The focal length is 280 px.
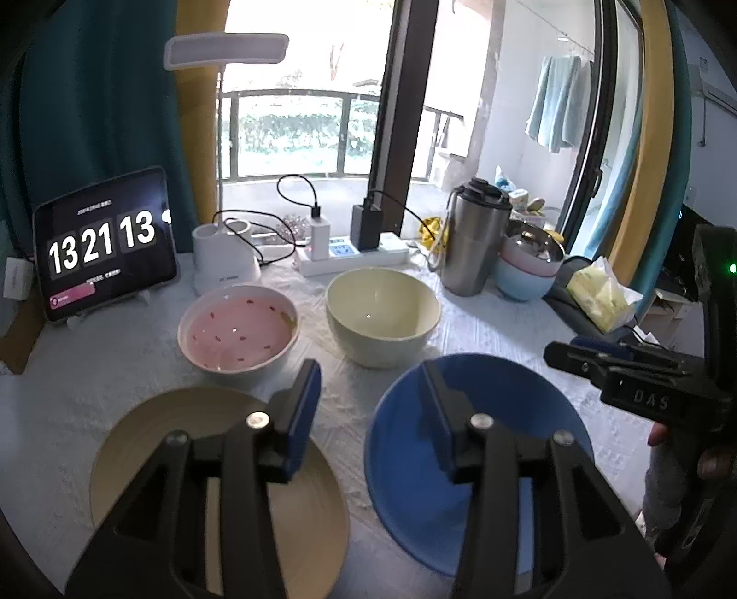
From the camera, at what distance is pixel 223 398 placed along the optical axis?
19.2cm

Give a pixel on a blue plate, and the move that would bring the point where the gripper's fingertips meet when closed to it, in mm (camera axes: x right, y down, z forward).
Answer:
(512, 391), offset (120, 43, 71)

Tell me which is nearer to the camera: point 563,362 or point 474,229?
point 563,362

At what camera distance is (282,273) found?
16.20 inches

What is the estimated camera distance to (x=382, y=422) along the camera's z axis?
0.537 ft

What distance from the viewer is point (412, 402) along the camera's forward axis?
7.50 inches

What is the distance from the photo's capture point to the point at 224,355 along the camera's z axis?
0.871 feet

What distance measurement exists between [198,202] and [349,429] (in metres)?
0.38

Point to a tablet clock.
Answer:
(104, 244)

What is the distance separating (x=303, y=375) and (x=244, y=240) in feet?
1.02

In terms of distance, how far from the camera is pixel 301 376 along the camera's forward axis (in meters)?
0.10

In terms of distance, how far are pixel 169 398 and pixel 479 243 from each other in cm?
39.7

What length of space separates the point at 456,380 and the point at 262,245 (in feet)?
1.27

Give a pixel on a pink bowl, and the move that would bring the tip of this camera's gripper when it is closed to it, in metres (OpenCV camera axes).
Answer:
(237, 332), offset (-0.141, 0.004, 0.156)

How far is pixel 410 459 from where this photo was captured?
0.19m

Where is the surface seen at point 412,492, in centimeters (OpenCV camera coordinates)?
(3.4, 14.4, 17.1)

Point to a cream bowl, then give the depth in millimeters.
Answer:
(383, 314), 336 millimeters

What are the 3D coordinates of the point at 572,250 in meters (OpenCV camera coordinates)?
(0.957, -0.218, 1.047)

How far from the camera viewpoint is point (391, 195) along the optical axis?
57.1 cm

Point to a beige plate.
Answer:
[138, 443]

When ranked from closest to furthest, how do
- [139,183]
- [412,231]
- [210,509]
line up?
[210,509] → [139,183] → [412,231]

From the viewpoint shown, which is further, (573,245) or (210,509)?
(573,245)
